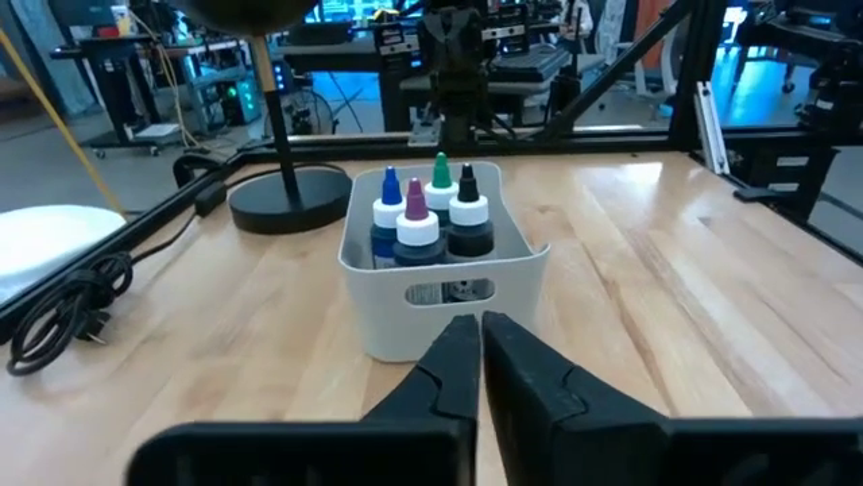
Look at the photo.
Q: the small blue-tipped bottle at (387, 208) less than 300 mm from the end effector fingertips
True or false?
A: true
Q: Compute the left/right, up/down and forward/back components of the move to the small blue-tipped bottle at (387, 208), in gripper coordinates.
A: left by 43 mm, down by 23 mm and forward by 197 mm
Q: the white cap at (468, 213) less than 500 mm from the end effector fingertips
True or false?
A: true
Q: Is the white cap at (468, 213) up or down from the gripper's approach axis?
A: down
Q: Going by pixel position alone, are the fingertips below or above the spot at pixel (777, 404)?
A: above
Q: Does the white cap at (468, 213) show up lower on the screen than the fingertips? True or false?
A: false
